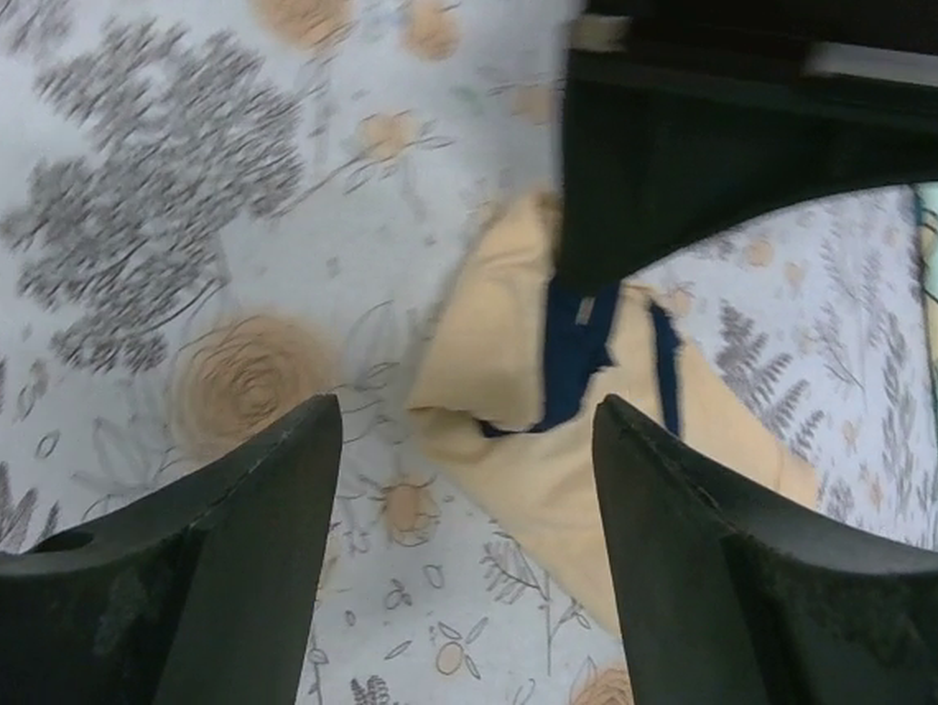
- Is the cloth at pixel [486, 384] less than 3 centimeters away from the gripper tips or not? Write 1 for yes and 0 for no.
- 0
